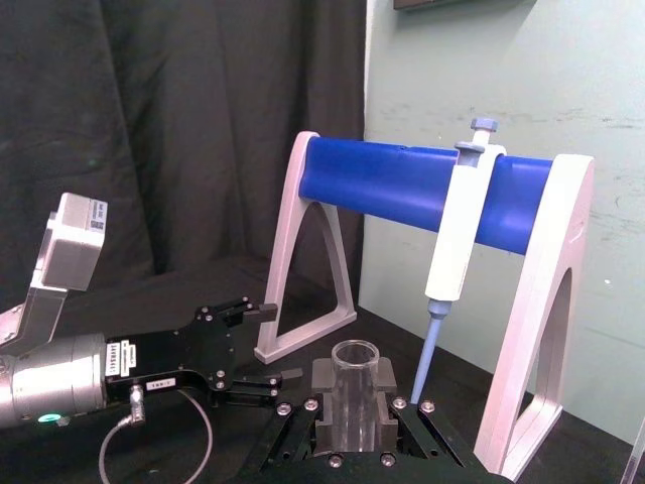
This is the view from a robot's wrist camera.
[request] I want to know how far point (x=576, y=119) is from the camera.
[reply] Around 60.1cm.
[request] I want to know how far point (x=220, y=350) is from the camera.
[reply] Around 33.3cm.
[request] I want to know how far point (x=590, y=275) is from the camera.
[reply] Around 64.5cm.
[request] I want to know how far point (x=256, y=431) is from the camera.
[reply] Around 39.7cm.
